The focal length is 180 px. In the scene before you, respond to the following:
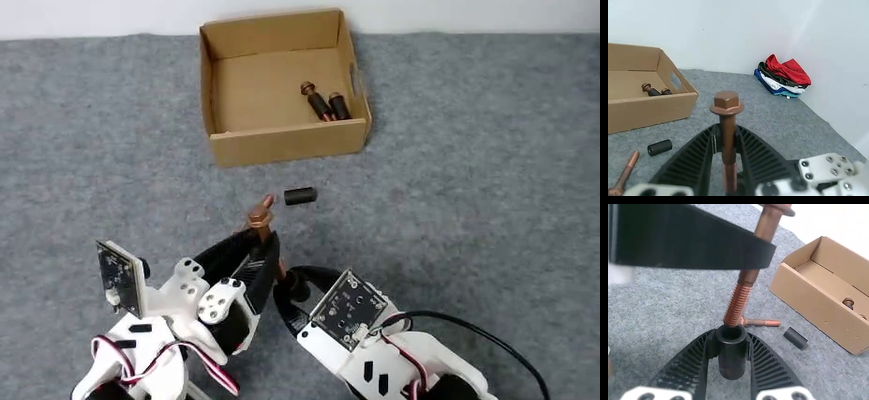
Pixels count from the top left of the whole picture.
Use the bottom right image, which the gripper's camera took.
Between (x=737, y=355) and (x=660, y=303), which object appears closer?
(x=737, y=355)

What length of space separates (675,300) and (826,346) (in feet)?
0.844

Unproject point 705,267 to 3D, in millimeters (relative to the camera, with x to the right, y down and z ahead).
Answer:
(-13, -13, 75)

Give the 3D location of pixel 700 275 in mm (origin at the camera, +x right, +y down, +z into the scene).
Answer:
(-67, -46, 345)

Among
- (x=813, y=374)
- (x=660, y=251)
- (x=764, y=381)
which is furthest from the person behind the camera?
(x=813, y=374)

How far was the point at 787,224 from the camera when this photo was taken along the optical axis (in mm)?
541

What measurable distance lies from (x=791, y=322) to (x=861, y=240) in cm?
27.4

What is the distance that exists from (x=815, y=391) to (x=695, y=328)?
190 millimetres

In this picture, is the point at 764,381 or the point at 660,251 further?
the point at 764,381

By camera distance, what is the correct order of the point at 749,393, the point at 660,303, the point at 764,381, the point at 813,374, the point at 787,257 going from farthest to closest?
the point at 787,257 → the point at 660,303 → the point at 813,374 → the point at 749,393 → the point at 764,381

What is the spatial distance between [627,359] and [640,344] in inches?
0.89

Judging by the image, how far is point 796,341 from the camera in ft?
0.935

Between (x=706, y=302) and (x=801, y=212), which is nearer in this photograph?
(x=706, y=302)

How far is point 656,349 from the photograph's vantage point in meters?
0.246

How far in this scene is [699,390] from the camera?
0.084m

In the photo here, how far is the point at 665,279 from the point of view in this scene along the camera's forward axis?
0.323 meters

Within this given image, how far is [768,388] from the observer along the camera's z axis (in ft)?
0.266

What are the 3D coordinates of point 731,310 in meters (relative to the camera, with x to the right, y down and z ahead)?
(-0.003, 0.007, 0.121)

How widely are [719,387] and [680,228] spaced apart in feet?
0.710

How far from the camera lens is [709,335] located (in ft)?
0.395

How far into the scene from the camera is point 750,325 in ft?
0.979

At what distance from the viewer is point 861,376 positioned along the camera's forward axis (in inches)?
11.13

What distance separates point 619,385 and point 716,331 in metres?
0.170
